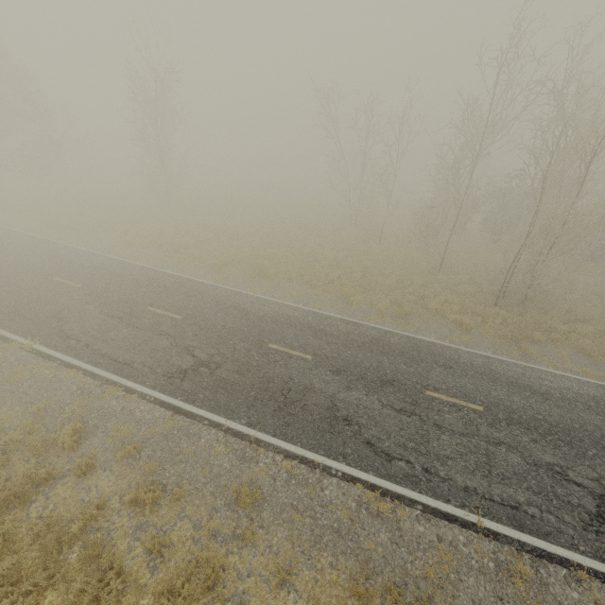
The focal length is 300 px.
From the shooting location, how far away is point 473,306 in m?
16.4

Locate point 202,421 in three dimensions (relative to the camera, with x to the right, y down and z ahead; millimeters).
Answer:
(-2864, 3407, 8688)

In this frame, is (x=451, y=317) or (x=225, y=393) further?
(x=451, y=317)

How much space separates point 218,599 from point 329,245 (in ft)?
65.6

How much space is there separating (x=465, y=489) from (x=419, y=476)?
3.65ft

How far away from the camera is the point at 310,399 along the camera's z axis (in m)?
9.54

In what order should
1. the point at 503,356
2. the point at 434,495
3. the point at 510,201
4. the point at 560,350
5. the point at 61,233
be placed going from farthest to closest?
the point at 510,201, the point at 61,233, the point at 560,350, the point at 503,356, the point at 434,495

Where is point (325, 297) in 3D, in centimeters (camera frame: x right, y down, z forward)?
(124, -28, 1616)

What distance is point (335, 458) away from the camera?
7.96 meters

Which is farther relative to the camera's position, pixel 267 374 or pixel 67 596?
pixel 267 374

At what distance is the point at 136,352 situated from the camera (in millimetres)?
10789

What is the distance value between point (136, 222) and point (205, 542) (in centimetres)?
2452

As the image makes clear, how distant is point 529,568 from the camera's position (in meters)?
6.31

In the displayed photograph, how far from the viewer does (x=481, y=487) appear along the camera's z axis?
24.8ft

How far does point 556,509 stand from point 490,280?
611 inches

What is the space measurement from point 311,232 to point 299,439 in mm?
20856

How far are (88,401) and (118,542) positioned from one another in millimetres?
4268

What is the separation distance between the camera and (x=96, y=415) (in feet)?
28.4

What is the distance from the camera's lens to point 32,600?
17.8ft

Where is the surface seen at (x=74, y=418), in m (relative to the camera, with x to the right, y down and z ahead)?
(-6.42, 3.26, 8.51)

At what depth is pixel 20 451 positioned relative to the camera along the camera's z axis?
7.56 metres

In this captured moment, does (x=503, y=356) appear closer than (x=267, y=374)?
No

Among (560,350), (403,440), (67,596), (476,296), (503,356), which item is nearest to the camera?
(67,596)
